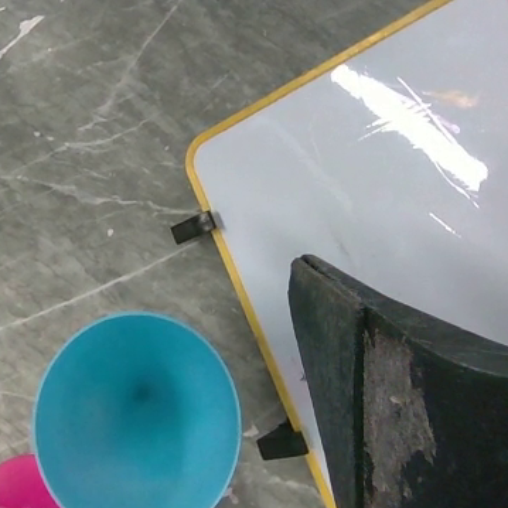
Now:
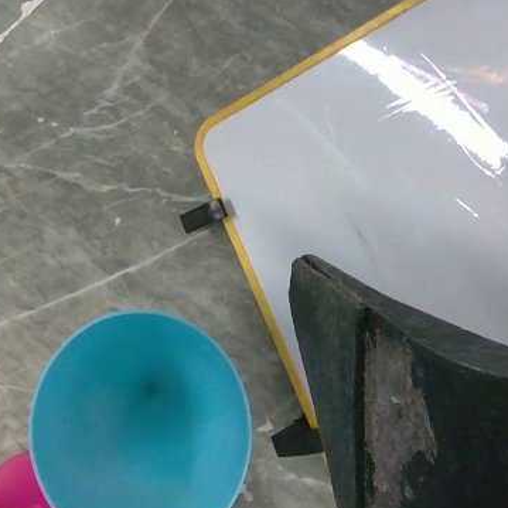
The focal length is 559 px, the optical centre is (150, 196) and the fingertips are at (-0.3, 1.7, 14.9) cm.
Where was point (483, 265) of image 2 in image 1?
[456, 276]
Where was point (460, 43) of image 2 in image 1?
[434, 69]
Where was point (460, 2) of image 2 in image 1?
[434, 31]
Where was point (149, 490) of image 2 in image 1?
[142, 487]
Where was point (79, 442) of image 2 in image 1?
[76, 441]
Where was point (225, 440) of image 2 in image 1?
[216, 439]
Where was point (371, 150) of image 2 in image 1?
[352, 167]
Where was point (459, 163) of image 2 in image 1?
[433, 180]
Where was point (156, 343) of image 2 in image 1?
[149, 347]
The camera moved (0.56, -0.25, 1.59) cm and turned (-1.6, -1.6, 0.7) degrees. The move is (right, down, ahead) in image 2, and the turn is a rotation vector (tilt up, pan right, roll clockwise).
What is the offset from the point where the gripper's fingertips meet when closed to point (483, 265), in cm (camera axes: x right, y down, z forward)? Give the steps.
In image 1: (456, 276)
Lens distortion: small
Corrected for the turn = (456, 276) rotated by (1.6, 1.6, -0.7) degrees = (476, 257)
Shift in y = 257 - 265 = -8 px, too small to triangulate
Estimated depth ≈ 27.6 cm
Right of the camera ≈ 16.6 cm
Down from the camera ≈ 3.4 cm
From the fingertips = (right, down, depth) - fingertips = (16.6, 3.4, 27.6) - (-0.3, 1.7, 14.9) = (16.9, 1.7, 12.7) cm
Between the fingers? no
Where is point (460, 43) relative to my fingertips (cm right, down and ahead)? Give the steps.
In image 1: (434, 69)
Lens distortion: small
Corrected for the turn = (434, 69) rotated by (1.6, 1.6, -0.7) degrees = (454, 47)
Shift in x = 454 - 460 = -6 px, too small to triangulate
Estimated depth ≈ 27.6 cm
Right of the camera ≈ 15.5 cm
Down from the camera ≈ -7.7 cm
From the fingertips = (right, down, depth) - fingertips = (15.5, -7.7, 27.6) - (-0.3, 1.7, 14.9) = (15.8, -9.4, 12.7) cm
Between the fingers? no
